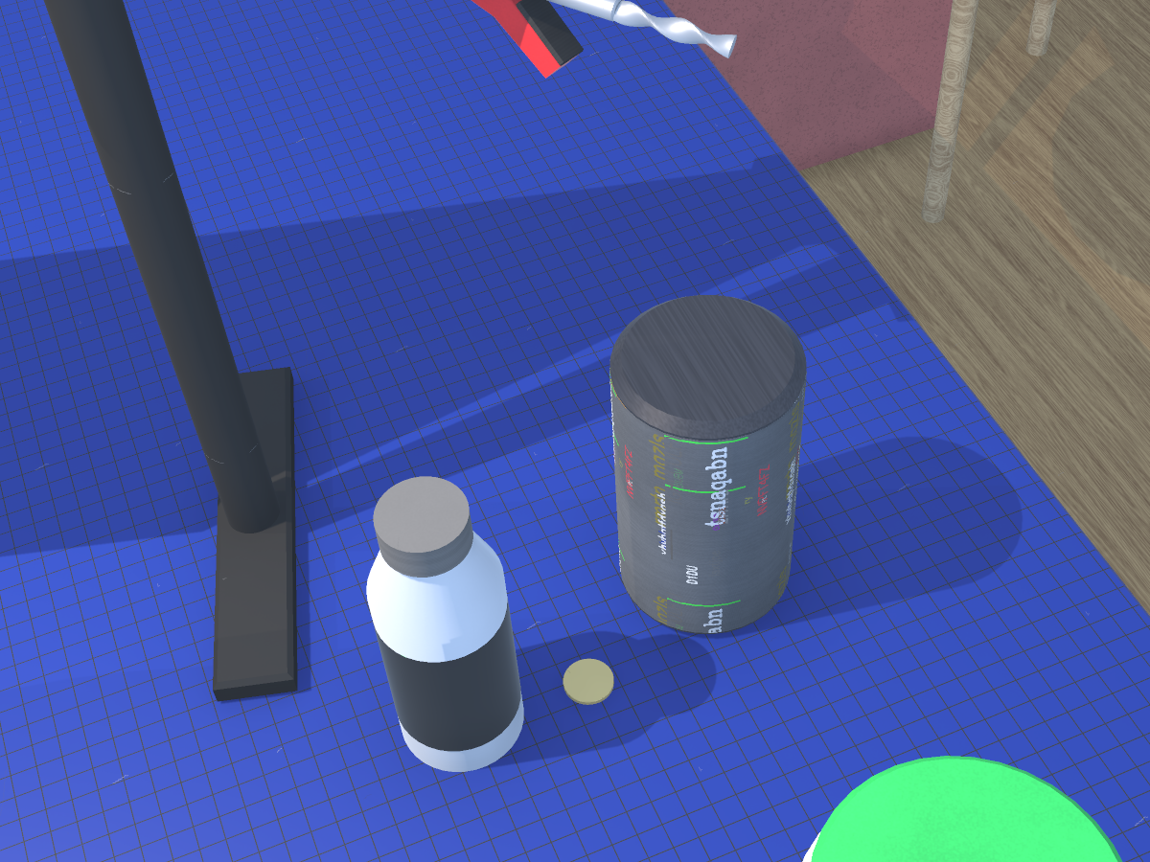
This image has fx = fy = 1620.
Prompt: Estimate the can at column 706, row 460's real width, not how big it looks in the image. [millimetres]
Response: Around 64 millimetres across.

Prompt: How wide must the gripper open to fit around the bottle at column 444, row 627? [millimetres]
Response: Maybe 44 millimetres.

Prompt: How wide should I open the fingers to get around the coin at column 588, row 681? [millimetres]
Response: roughly 19 millimetres

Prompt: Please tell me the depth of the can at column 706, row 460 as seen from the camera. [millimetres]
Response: The camera is 530 millimetres from the can at column 706, row 460.

